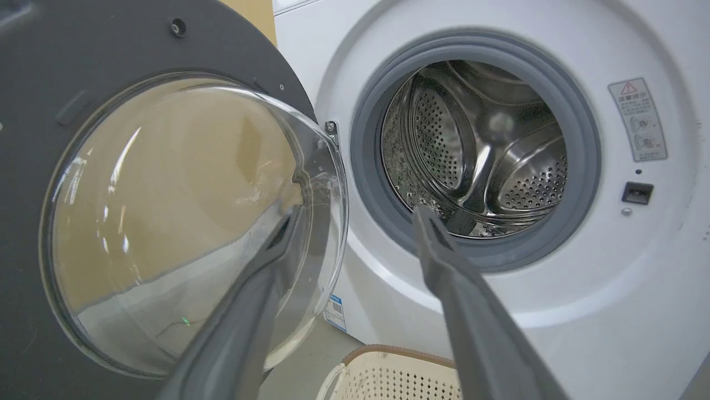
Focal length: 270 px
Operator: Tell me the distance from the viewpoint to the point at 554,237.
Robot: Relative to the camera, the point at 554,237 sits at a depth of 33.0 centimetres.
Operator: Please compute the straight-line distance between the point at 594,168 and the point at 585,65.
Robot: The direct distance between the point at 594,168 and the point at 585,65 works out to 10.5 centimetres.
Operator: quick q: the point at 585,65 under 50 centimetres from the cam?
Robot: yes
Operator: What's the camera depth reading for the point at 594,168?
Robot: From where the picture was taken, the point at 594,168 is about 28.0 centimetres away.
